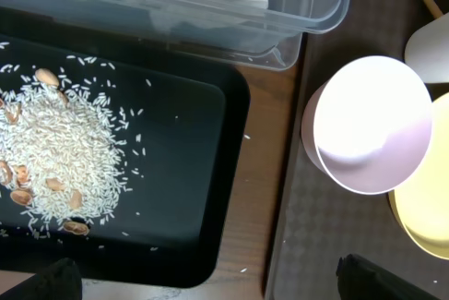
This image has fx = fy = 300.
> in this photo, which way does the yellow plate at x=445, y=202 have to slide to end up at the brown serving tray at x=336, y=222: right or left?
Left
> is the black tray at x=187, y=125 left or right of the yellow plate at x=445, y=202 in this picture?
Left
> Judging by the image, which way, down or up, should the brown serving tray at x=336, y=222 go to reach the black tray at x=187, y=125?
Up
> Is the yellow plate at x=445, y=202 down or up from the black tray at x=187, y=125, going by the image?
Down
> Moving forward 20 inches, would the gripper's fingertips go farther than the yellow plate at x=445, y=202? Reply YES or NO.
YES
